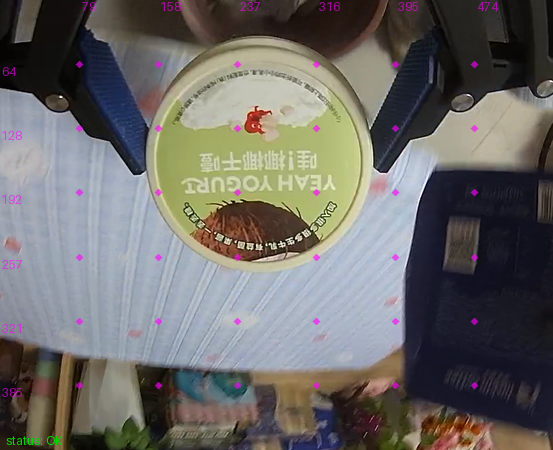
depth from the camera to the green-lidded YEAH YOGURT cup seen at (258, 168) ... 11 centimeters
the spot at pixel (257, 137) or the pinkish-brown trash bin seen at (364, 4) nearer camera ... the spot at pixel (257, 137)
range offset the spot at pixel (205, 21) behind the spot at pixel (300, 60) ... 26 centimeters
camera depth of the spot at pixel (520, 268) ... 14 centimeters
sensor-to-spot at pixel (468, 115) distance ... 86 centimeters
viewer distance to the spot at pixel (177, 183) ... 11 centimeters
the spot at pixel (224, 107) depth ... 10 centimeters
